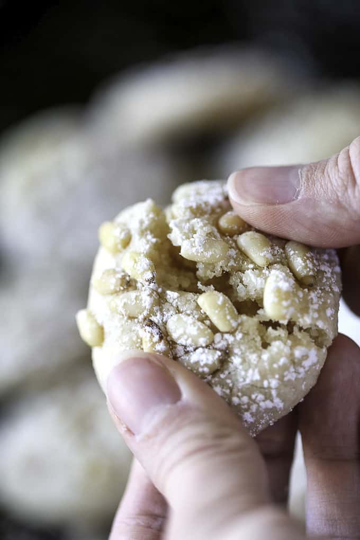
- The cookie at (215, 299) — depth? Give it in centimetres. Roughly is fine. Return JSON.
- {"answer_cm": 14}
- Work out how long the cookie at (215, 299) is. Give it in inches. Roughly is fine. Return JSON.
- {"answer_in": 2}
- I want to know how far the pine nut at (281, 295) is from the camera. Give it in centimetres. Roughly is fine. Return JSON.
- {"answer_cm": 14}
